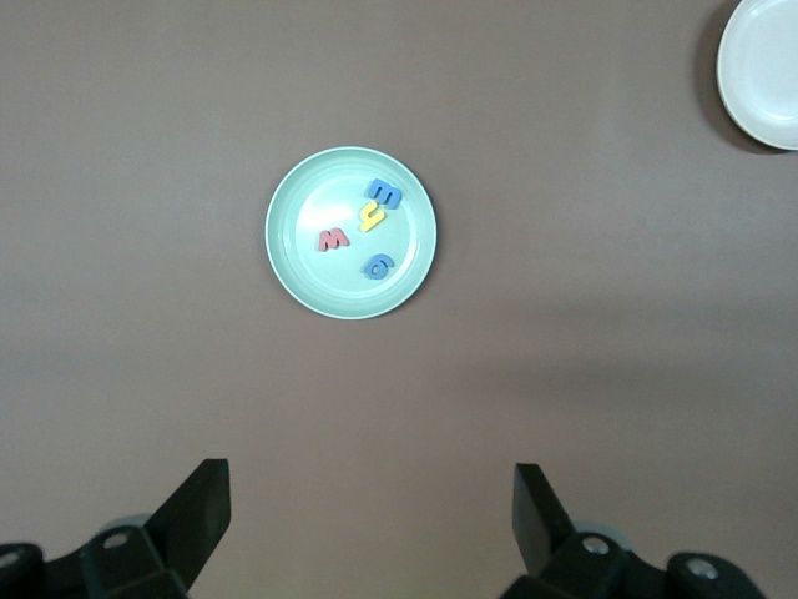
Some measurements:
Is the gripper going to be short of the round mint green plate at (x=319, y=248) even after moving 0.6 m in the direction it points? Write 1 for yes and 0 for no.
=> 0
For the next grasp on the round mint green plate, shift left or shift right?
=> left
